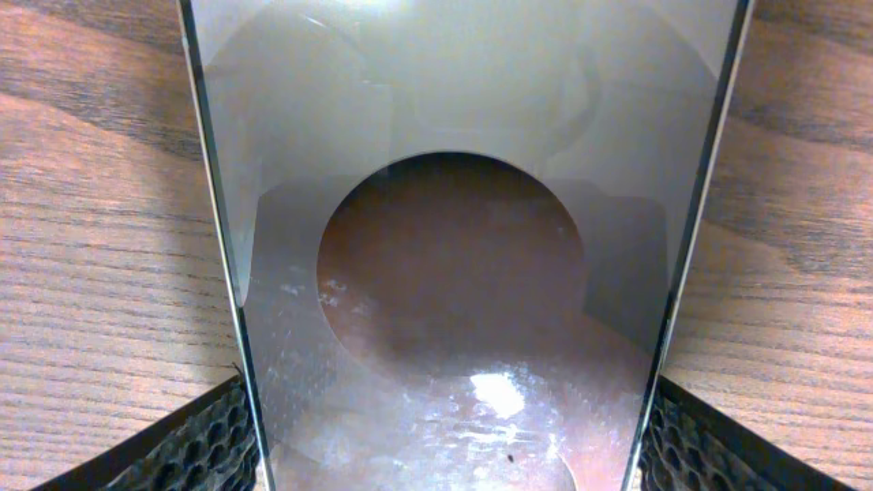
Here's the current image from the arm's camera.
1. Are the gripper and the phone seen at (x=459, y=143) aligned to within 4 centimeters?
no
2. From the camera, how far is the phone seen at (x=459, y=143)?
7.1 centimeters
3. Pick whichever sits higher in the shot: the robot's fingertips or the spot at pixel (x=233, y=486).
the robot's fingertips
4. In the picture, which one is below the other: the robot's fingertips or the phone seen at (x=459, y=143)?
the robot's fingertips
